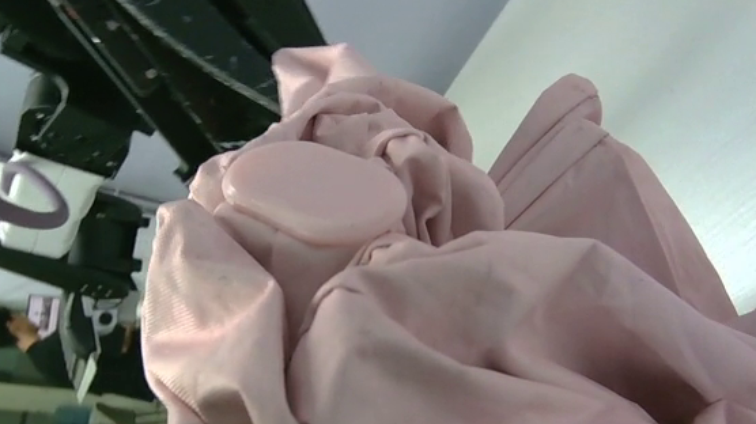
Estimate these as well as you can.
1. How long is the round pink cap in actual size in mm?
~29 millimeters
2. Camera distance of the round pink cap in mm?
~84 millimeters
